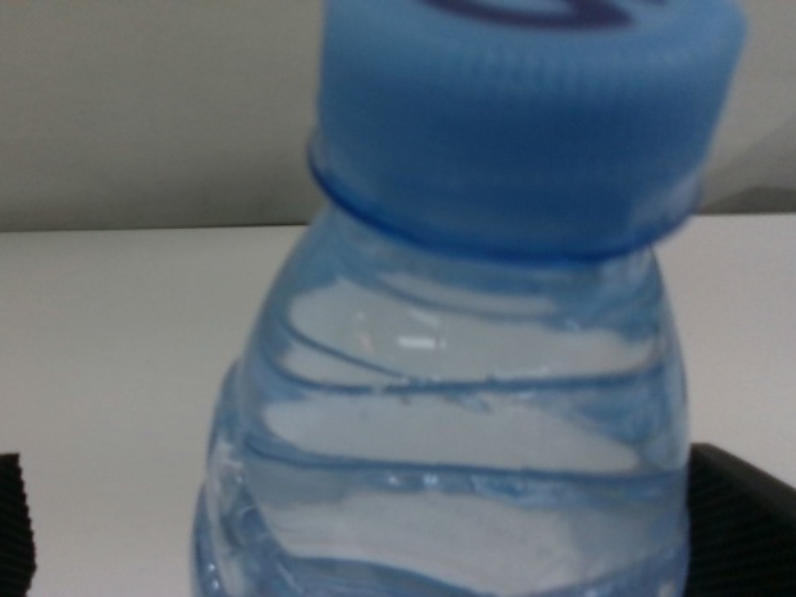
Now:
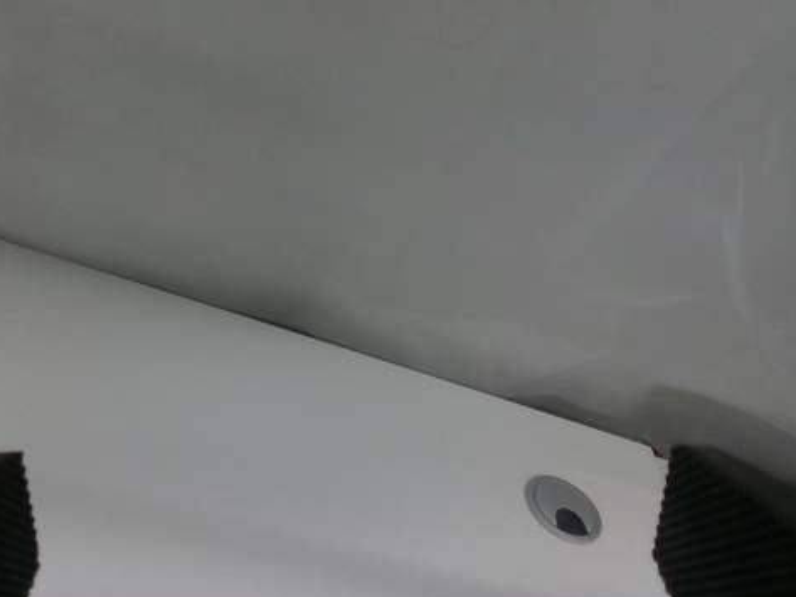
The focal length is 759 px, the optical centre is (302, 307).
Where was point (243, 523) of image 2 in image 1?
out of view
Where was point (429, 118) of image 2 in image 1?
out of view
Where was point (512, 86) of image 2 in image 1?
out of view
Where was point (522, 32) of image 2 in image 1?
out of view
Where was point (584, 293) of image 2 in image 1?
out of view
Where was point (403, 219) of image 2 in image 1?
out of view
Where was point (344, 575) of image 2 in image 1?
out of view
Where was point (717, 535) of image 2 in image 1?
on the gripper
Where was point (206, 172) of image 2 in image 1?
out of view
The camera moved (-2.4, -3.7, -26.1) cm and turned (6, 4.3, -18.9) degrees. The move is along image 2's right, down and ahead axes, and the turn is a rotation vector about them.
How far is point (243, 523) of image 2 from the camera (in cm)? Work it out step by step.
Same point in image 1: out of view, so can't triangulate
Depth by eye ≈ 43.7 cm
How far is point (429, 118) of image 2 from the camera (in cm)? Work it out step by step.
Same point in image 1: out of view, so can't triangulate
Depth by eye ≈ 51.2 cm
